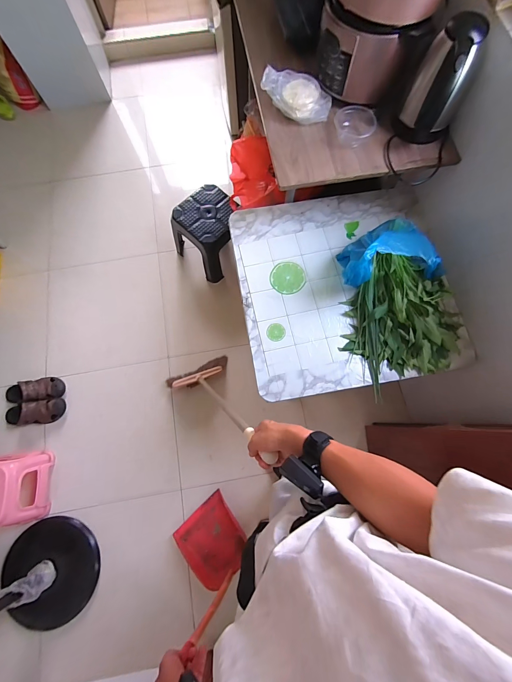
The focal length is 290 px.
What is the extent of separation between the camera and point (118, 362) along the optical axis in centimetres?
146.2

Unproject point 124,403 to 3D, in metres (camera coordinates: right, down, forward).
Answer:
(-0.662, 0.312, 1.473)

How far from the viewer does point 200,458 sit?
1308mm

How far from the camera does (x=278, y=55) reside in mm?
924

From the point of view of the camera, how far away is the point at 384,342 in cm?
86.3

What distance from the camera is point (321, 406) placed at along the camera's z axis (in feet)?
4.431

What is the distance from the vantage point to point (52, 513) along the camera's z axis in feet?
4.059

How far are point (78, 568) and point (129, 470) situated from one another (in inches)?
17.56

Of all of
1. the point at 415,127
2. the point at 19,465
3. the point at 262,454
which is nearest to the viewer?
the point at 262,454

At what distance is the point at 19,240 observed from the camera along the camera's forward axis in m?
1.652

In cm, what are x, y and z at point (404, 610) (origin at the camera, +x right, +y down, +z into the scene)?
(9.8, 17.8, 19.4)

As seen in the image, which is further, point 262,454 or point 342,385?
point 342,385

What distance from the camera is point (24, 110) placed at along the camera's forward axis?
189.2 cm

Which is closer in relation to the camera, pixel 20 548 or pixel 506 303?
pixel 506 303

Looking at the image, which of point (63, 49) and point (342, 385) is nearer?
point (342, 385)

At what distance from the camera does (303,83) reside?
2.666 ft

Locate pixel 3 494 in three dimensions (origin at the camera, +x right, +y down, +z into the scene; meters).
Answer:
(-0.929, 0.567, 1.083)

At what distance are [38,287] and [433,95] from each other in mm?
1835

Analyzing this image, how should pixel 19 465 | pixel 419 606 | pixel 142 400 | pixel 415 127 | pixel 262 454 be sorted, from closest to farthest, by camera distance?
pixel 419 606, pixel 262 454, pixel 415 127, pixel 19 465, pixel 142 400

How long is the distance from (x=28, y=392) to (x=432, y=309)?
163.9 cm

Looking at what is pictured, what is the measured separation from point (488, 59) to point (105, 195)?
1784 mm

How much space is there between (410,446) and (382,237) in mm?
619

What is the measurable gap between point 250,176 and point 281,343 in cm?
73.4
